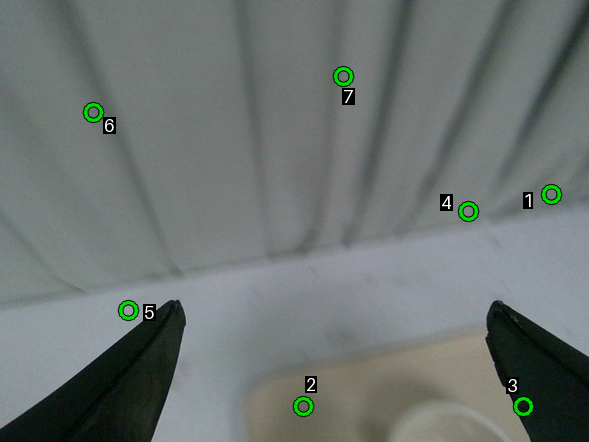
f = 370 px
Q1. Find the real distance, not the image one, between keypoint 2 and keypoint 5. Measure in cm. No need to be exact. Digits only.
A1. 23

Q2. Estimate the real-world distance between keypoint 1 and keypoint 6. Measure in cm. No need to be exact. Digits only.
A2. 55

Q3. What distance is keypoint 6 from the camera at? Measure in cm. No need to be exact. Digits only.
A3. 26

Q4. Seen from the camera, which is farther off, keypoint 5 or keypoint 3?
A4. keypoint 5

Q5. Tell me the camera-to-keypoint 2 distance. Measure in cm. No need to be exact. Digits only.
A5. 34

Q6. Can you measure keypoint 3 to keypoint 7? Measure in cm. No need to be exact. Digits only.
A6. 26

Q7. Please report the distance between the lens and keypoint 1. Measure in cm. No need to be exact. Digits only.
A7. 50

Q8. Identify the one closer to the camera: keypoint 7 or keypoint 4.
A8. keypoint 7

